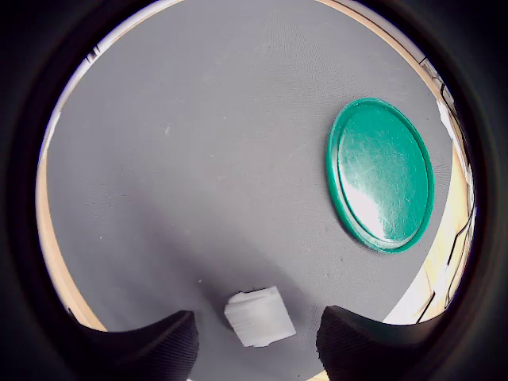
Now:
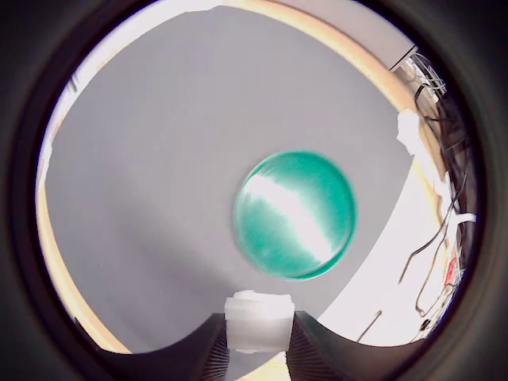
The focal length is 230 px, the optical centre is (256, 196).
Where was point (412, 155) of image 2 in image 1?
[452, 139]
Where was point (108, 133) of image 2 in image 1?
[137, 69]
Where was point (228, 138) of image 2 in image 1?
[307, 72]
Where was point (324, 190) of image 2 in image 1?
[409, 149]
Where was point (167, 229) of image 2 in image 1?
[219, 179]
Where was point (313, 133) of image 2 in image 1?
[388, 91]
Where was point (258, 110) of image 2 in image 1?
[334, 56]
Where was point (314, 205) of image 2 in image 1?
[404, 164]
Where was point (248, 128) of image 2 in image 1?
[328, 68]
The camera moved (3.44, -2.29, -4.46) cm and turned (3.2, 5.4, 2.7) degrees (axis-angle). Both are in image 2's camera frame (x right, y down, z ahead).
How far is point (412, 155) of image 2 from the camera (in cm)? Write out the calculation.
In image 1: (452, 139)
Lens distortion: too large to triangulate
Depth by eye ≈ 17.7 cm
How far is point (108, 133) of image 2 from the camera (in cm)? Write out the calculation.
In image 1: (137, 69)
Lens distortion: too large to triangulate
Depth by eye ≈ 13.9 cm
